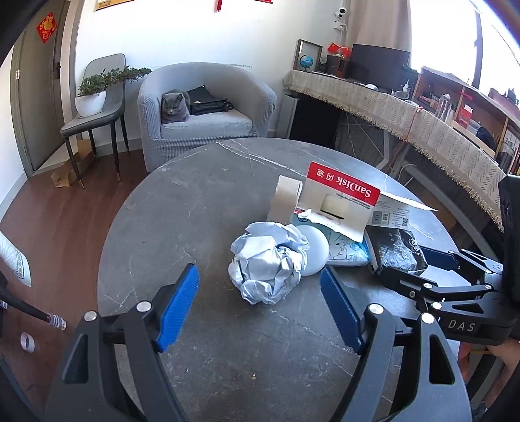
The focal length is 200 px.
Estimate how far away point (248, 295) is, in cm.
11.1
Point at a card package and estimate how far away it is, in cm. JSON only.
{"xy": [341, 201], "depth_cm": 18.4}
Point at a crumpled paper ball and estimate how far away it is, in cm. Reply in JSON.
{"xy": [268, 263], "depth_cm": 10.9}
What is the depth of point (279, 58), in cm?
123.8
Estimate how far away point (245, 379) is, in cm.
8.9
